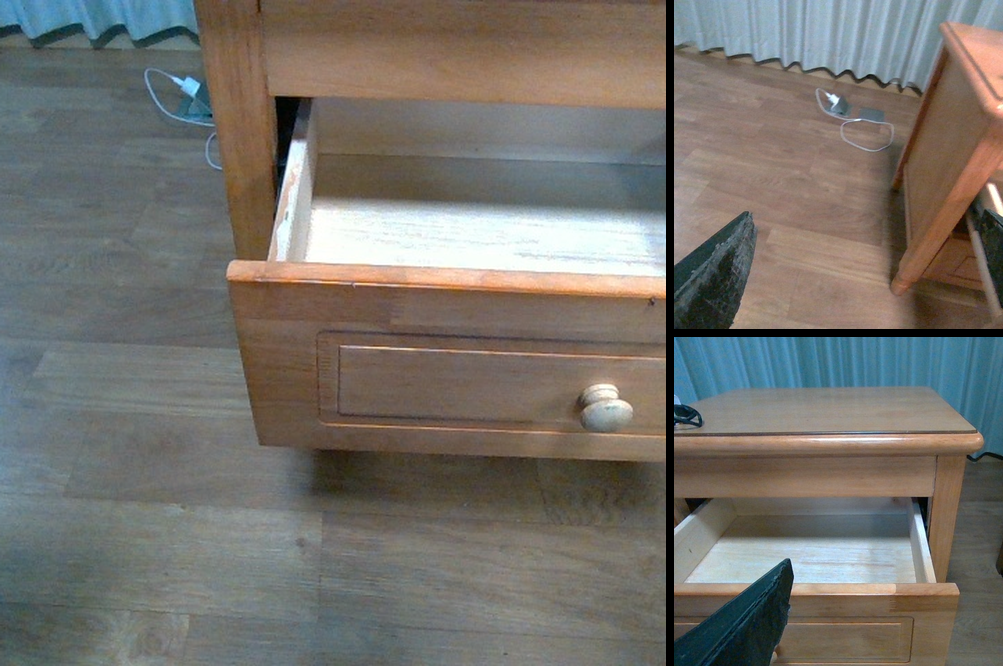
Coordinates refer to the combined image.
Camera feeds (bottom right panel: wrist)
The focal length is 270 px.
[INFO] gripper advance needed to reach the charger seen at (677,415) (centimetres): 27.9
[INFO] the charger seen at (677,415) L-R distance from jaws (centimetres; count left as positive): +26.4
